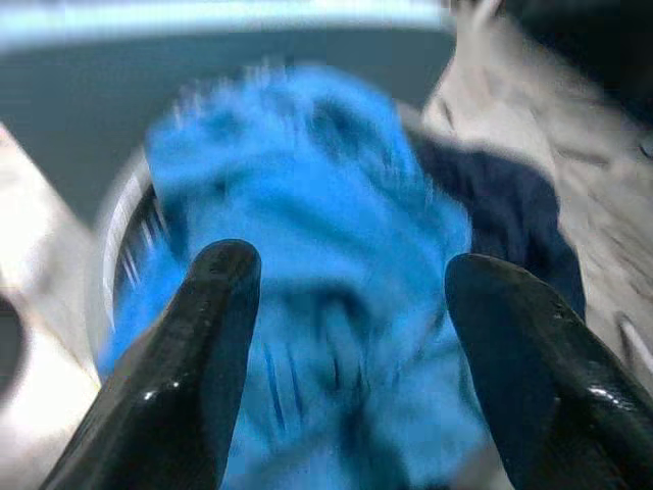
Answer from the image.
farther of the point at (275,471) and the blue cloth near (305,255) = blue cloth near (305,255)
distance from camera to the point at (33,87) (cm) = 27.0
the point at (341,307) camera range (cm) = 16.4
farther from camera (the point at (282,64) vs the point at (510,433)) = point at (282,64)
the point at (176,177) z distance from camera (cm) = 21.3
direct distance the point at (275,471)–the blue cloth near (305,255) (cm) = 8.0
